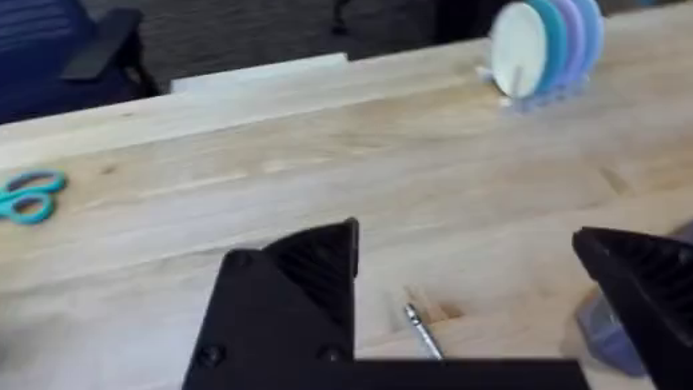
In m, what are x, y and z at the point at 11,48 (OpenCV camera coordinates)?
(-0.755, -0.330, 1.110)

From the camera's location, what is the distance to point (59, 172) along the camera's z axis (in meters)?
0.616

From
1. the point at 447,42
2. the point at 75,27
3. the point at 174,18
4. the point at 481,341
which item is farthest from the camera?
the point at 174,18

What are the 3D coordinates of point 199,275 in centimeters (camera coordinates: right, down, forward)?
(-15.6, 8.6, 52.2)

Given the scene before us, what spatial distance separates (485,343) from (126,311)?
1.182ft

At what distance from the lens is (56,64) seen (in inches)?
44.82

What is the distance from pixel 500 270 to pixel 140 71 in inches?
40.95

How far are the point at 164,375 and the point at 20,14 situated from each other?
97.9 centimetres

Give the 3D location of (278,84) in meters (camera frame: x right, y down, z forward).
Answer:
(-0.094, -0.152, 0.671)

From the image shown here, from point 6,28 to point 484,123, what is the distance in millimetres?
1068

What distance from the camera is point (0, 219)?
0.586 metres

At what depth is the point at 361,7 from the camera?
83.09 inches

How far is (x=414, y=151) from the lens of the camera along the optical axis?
1.921ft

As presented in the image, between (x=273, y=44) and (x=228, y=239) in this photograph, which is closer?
(x=228, y=239)

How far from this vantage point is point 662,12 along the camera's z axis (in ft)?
2.240

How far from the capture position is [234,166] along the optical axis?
1.966 feet

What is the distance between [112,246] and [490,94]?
0.492m

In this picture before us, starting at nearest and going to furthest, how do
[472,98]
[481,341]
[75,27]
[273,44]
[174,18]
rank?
1. [481,341]
2. [472,98]
3. [75,27]
4. [273,44]
5. [174,18]

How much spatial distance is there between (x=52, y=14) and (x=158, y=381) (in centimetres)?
96.9

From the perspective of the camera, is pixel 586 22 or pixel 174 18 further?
pixel 174 18

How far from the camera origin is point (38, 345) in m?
0.497

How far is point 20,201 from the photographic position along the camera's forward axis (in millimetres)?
592

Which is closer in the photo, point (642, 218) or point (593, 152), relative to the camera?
point (642, 218)
